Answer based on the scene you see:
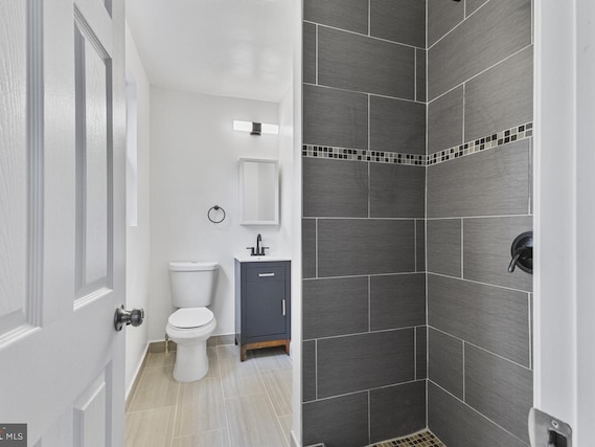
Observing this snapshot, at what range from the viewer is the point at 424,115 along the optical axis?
1.58m

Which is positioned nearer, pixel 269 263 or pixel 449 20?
pixel 449 20

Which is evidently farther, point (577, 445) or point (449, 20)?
point (449, 20)

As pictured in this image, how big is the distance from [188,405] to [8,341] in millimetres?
1844

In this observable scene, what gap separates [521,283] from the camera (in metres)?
1.12

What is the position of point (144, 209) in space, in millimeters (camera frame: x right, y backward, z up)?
(-1331, -2475, 119)

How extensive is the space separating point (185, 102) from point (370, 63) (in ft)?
6.74

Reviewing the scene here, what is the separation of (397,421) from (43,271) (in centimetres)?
168

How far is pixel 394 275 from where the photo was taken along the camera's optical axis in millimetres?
1512

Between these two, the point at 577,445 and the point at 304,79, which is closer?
the point at 577,445

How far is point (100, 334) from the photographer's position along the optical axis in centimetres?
67

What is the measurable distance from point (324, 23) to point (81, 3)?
3.62ft

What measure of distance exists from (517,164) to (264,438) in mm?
1818

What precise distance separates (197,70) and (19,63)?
7.79 feet

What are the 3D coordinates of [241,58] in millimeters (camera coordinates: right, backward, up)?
(-455, -2300, 1324)

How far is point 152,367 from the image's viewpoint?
2.37m

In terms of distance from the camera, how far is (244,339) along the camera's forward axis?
2515mm

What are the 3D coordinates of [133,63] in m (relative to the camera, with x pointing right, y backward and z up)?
(-1.17, -2.03, 1.14)

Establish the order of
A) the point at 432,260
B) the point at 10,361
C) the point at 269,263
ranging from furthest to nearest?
the point at 269,263
the point at 432,260
the point at 10,361

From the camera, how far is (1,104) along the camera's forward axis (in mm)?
384

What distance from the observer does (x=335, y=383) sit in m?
1.40

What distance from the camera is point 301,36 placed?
1.35 m

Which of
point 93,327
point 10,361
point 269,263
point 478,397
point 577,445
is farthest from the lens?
point 269,263
